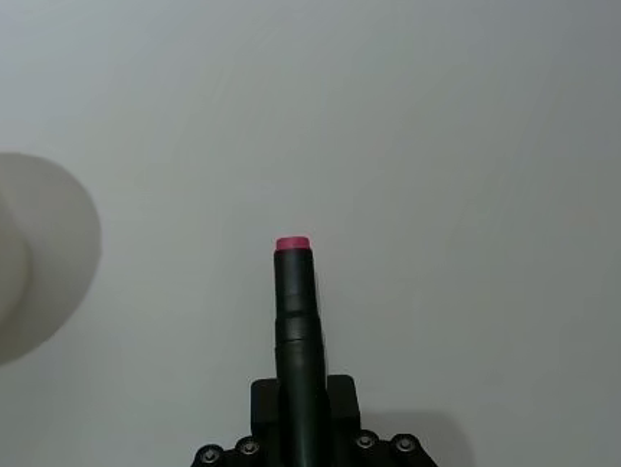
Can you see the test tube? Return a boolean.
False
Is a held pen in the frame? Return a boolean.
True
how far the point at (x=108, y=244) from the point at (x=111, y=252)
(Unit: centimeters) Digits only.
0.4
